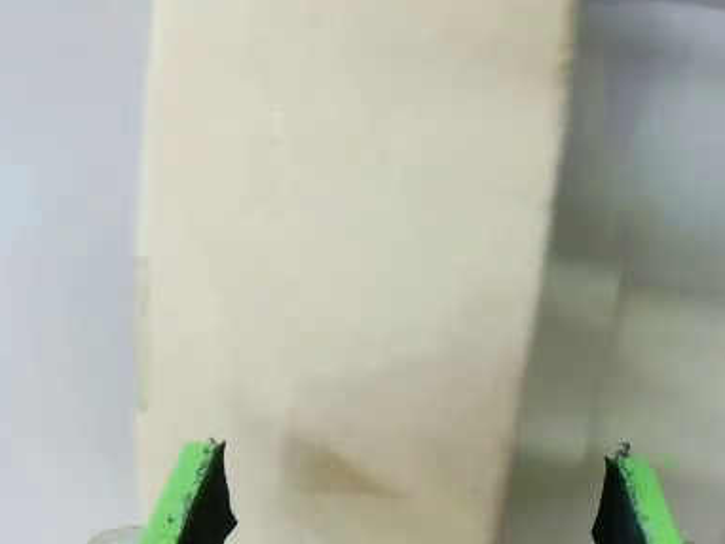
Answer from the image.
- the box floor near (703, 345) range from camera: 23 centimetres
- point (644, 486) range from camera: 12 centimetres
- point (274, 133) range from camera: 15 centimetres
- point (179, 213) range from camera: 17 centimetres
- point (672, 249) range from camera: 23 centimetres
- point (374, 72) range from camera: 14 centimetres
